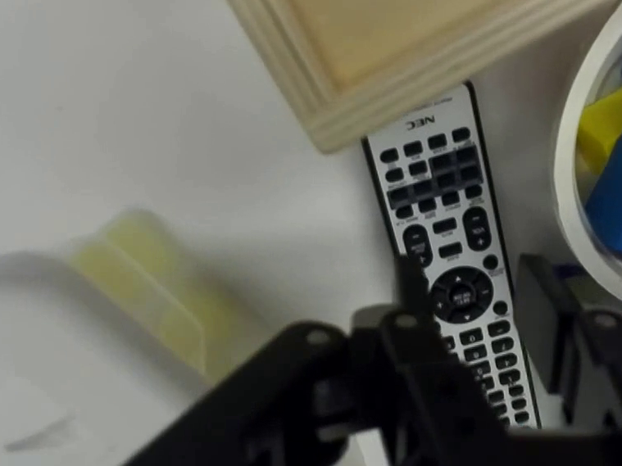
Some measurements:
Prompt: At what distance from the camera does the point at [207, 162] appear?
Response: 26.9cm

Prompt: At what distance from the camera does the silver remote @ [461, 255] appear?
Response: 27.7cm

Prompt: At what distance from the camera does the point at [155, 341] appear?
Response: 16.0cm

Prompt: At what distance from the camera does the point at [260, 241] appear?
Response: 28.5cm

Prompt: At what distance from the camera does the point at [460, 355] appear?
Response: 29.8cm

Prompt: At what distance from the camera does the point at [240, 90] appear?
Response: 25.7cm

